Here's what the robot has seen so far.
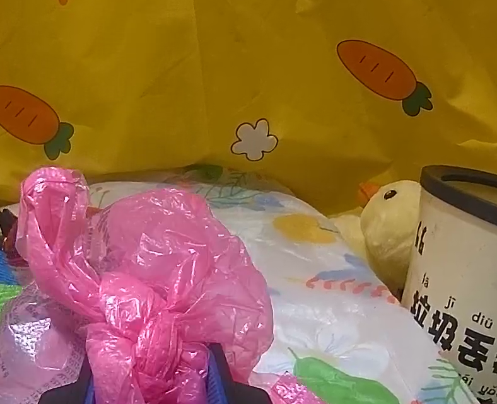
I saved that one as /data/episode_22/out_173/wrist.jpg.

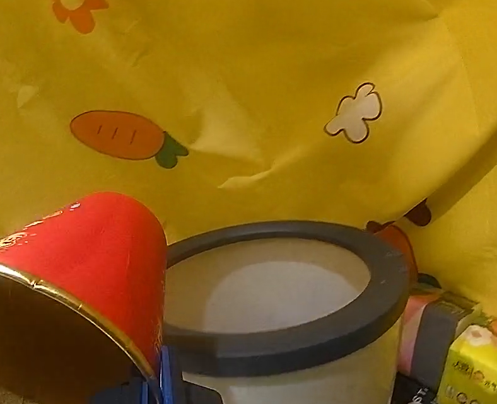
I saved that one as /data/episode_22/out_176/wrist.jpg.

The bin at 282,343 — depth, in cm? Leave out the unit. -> 18.2
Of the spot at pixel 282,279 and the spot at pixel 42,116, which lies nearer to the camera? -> spot at pixel 282,279
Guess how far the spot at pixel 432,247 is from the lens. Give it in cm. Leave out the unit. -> 40.3
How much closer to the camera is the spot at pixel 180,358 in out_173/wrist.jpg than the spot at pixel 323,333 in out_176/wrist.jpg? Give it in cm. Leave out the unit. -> 8.6
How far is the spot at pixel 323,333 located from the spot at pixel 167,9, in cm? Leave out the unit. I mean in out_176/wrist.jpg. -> 40.1
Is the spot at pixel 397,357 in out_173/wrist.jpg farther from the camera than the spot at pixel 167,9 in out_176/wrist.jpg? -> no
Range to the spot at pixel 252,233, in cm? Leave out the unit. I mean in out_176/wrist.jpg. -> 37.3
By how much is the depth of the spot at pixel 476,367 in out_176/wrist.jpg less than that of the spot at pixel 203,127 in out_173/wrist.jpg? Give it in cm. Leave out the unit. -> 23.7
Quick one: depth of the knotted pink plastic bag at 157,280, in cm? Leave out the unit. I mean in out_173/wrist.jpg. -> 11.4
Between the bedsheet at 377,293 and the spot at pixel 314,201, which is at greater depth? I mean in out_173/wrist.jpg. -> spot at pixel 314,201
